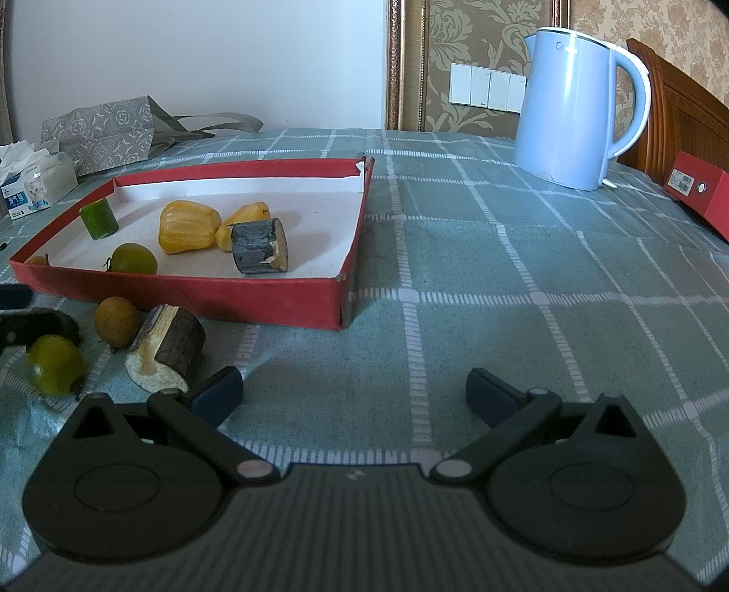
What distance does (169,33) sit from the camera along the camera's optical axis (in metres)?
0.56

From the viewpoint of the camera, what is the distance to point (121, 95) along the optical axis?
639 millimetres

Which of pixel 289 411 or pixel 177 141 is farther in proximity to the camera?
pixel 177 141

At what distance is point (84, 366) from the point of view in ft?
0.48

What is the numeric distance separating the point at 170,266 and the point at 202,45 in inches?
27.65

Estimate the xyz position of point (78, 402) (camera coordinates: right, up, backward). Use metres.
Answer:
(-0.151, -0.062, -0.133)

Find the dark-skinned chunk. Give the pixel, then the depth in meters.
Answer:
[166,349], 0.133 meters

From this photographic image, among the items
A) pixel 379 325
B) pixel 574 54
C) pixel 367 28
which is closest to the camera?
pixel 379 325

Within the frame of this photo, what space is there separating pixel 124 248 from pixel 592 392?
11.73 inches

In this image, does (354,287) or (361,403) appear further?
(354,287)

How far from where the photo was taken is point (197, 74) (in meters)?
0.64

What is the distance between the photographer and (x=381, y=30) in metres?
0.59

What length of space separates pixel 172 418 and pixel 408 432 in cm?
9.7

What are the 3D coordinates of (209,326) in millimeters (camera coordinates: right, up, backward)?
(-82, -21, -182)

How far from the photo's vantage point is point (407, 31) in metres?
0.52

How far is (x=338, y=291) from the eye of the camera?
0.545ft

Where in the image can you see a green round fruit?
(54,364)

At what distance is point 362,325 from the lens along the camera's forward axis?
185 mm

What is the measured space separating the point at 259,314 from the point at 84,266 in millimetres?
196
